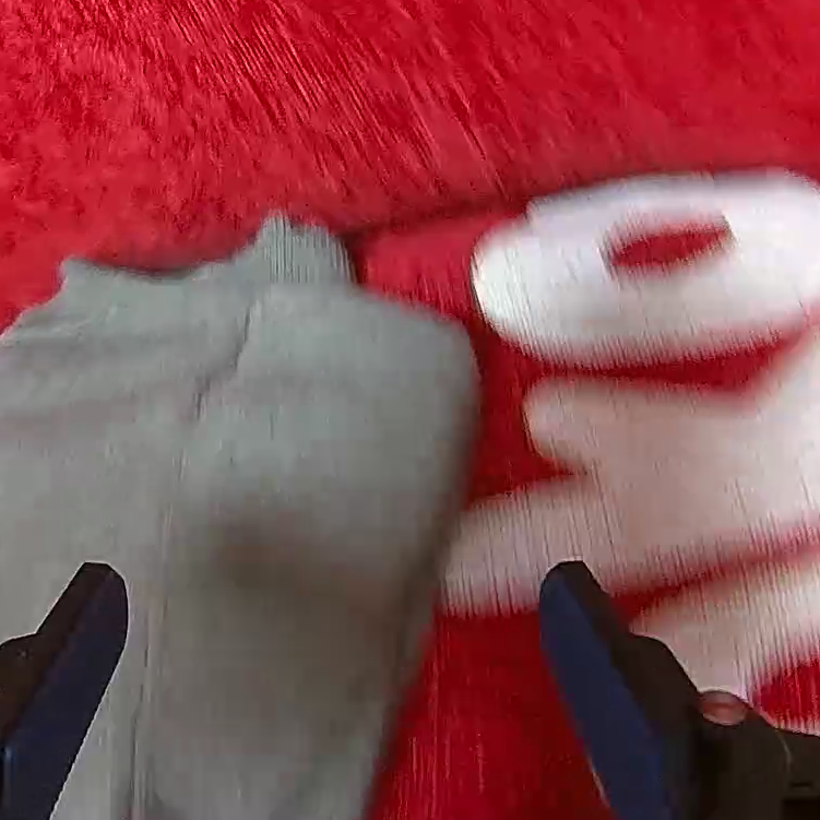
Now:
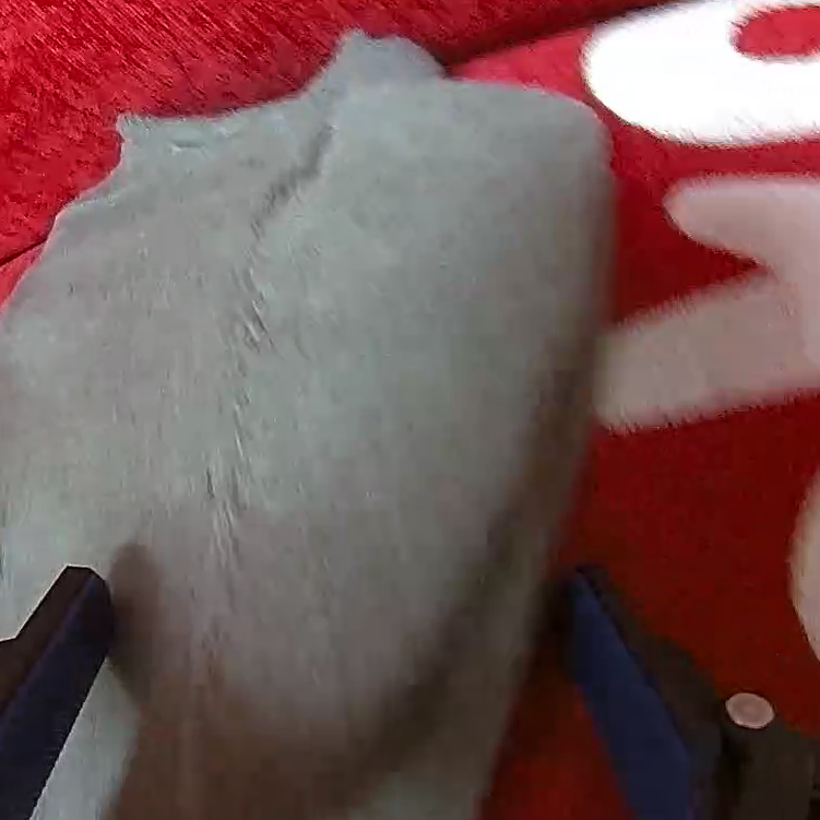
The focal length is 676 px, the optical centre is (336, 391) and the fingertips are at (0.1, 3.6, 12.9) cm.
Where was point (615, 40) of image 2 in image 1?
[502, 243]
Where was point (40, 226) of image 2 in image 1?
out of view
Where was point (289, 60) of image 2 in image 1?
[218, 234]
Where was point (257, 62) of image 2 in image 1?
[189, 234]
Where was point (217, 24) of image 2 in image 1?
[158, 200]
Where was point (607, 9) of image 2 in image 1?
[504, 213]
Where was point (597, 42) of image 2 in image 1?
[487, 242]
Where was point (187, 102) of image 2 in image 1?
[124, 253]
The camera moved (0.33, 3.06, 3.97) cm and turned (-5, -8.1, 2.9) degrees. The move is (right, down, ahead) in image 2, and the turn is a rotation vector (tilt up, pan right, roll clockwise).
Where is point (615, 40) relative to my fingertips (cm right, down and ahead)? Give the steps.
Match in image 1: (502, 243)
Lens distortion: too large to triangulate
Depth by eye ≈ 14.9 cm
Right of the camera ≈ 7.3 cm
Down from the camera ≈ -9.2 cm
From the fingertips = (right, down, depth) - fingertips = (7.3, -9.2, 14.9) - (0.1, 3.6, 12.9) = (7.2, -12.8, 2.0) cm
Between the fingers? no
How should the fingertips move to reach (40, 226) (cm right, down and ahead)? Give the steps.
Match in image 1: out of view, so can't triangulate
Depth by eye ≈ 30.5 cm
Right of the camera ≈ -14.6 cm
Down from the camera ≈ -8.2 cm
From the fingertips = (right, down, depth) - fingertips = (-14.6, -8.2, 30.5) - (0.1, 3.6, 12.9) = (-14.7, -11.8, 17.6) cm
Between the fingers? no
